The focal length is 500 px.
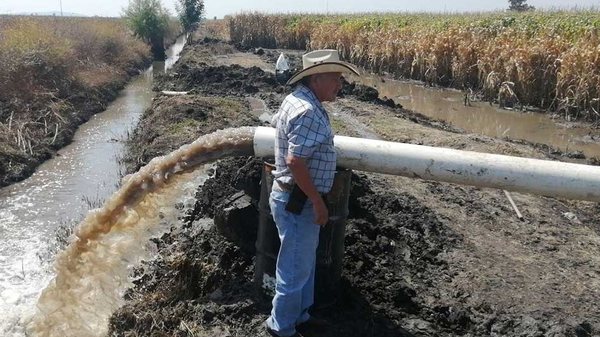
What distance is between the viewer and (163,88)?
1757 cm

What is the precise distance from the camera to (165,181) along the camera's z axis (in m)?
4.35

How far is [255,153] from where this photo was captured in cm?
397

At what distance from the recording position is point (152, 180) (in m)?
4.35

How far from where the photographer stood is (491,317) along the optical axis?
3812 mm

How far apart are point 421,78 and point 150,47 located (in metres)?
19.2

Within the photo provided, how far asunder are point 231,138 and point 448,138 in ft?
19.3

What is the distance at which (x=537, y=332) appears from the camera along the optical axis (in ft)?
12.0

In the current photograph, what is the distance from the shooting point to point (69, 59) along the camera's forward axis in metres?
15.6

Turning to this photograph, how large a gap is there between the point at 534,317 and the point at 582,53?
10068 mm

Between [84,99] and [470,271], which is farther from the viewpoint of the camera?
[84,99]

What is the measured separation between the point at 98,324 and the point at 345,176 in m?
2.51

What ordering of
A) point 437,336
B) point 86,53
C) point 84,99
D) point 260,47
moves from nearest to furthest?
point 437,336 < point 84,99 < point 86,53 < point 260,47

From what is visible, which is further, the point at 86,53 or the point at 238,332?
the point at 86,53

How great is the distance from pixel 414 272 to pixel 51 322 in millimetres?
3200

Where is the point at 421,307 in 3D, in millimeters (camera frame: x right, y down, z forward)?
(961, 1101, 3939)

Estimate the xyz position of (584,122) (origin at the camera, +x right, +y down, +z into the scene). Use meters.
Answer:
(6.90, -1.11, 12.05)

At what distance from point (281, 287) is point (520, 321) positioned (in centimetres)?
187

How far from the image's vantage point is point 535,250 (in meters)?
4.88

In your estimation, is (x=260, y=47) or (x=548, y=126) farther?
(x=260, y=47)

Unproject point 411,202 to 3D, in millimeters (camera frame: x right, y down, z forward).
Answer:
(1322, 401, 5908)

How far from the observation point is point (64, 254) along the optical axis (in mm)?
4194

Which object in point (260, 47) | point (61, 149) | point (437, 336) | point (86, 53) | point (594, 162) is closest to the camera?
point (437, 336)
